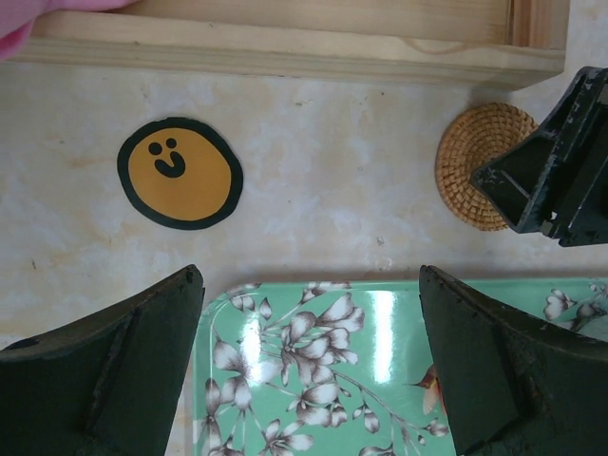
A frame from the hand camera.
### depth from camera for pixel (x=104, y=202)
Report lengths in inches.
11in

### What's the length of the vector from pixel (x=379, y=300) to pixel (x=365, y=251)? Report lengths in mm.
43mm

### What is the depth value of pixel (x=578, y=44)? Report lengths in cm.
32cm

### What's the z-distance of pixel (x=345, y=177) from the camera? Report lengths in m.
0.30m

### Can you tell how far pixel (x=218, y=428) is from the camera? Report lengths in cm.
30cm

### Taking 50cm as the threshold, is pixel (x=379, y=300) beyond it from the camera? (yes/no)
no

